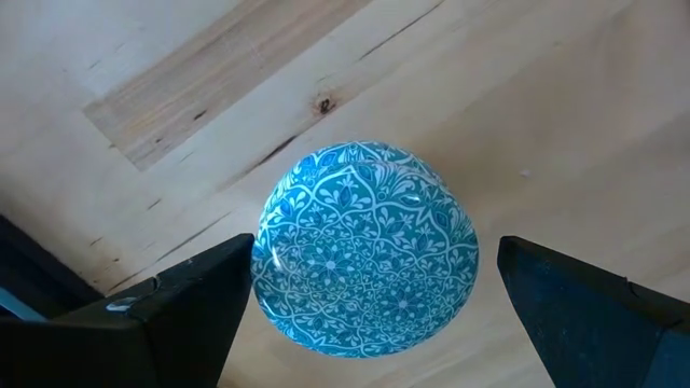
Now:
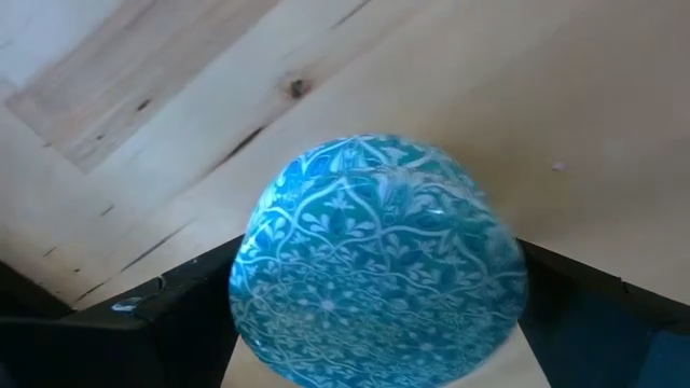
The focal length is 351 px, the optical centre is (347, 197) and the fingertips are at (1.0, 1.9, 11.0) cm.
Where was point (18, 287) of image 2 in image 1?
[63, 277]
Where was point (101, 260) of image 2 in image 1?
[140, 250]
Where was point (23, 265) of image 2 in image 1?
[67, 256]
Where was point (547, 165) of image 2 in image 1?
[515, 172]
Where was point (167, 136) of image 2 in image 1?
[216, 141]
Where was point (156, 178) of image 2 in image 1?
[201, 176]
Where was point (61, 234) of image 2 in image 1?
[109, 225]
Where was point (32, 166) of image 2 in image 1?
[96, 164]
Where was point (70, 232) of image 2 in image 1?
[117, 223]
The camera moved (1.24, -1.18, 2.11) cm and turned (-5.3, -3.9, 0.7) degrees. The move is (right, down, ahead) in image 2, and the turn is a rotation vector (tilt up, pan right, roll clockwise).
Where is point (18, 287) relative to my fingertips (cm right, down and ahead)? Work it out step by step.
In image 1: (63, 277)
Lens distortion: small
Corrected for the turn = (63, 277) rotated by (5.3, 3.9, -0.7) degrees = (105, 243)
Disparity in x = 105 - 18 = 87 px
Pixels from centre = 105 - 347 = -242 px
Depth = (focal length · move right - pixels from centre · move ahead) / disparity = (351 · 1.24 - (-242) · 2.11) / 87 = (435.24 - (-510.62)) / 87 = 945.86 / 87 = 10.9 cm
Right of the camera ≈ -10.4 cm
Down from the camera ≈ 2.8 cm
Offset = (right, down, depth) - fingertips = (-10.4, 2.8, 10.9) - (1.0, 1.9, 11.0) = (-11.4, 0.9, -0.1) cm
Would closing now pinch that exact spot? no
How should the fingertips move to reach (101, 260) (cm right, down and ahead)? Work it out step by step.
In image 1: (140, 250)
Lens distortion: small
Corrected for the turn = (140, 250) rotated by (5.3, 3.9, -0.7) degrees = (173, 218)
Disparity in x = 173 - 101 = 72 px
Pixels from centre = 173 - 347 = -174 px
Depth = (focal length · move right - pixels from centre · move ahead) / disparity = (351 · 1.24 - (-174) · 2.11) / 72 = (435.24 - (-367.14)) / 72 = 802.38 / 72 = 11.1 cm
Right of the camera = (x - centre x) · depth / focal length = (101 - 347) · 11.1 / 351 = -7.8 cm
Down from the camera = (y - centre y) · depth / focal length = (260 - 197) · 11.1 / 351 = 2.0 cm
Offset = (right, down, depth) - fingertips = (-7.8, 2.0, 11.1) - (1.0, 1.9, 11.0) = (-8.8, 0.1, 0.1) cm
Would closing now pinch that exact spot? no
